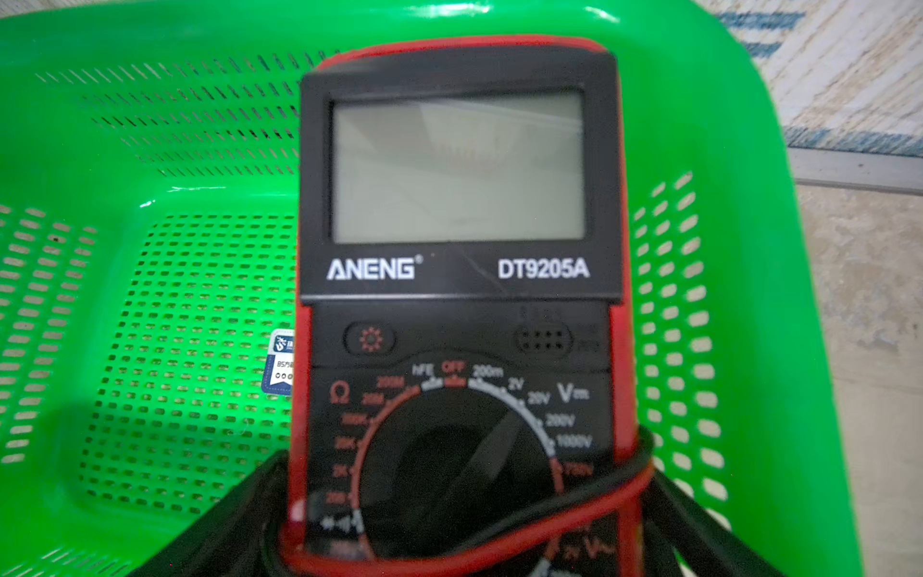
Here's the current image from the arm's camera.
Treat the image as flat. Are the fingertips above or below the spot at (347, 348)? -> Below
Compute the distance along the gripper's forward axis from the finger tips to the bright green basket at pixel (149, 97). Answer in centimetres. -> 13.1cm
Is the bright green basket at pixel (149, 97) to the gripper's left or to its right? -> Left
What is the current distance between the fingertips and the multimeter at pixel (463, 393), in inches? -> 1.3in
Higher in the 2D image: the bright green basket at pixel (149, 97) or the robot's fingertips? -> The bright green basket at pixel (149, 97)
